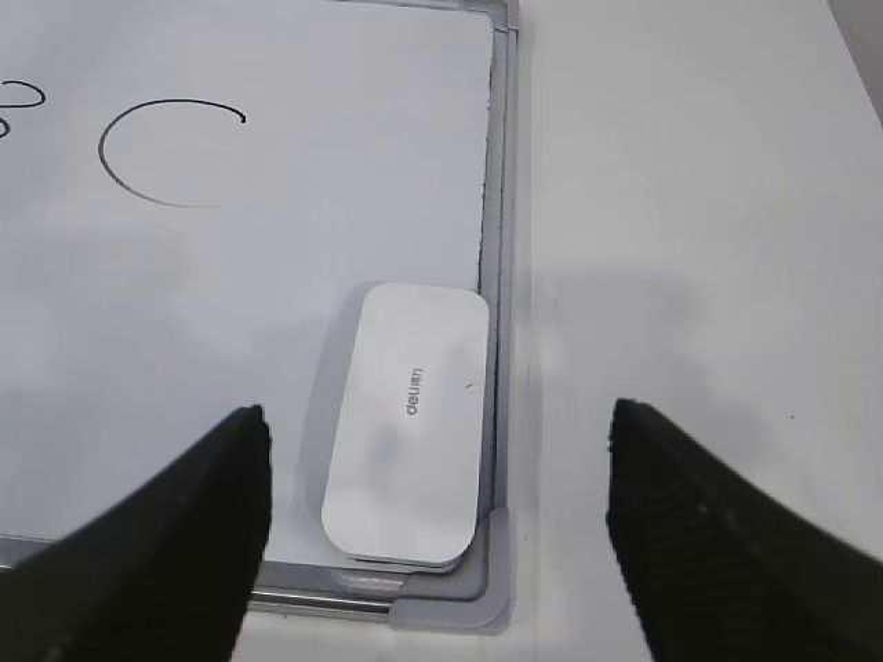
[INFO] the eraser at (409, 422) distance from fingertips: 16.5 centimeters
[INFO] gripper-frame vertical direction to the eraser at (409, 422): down
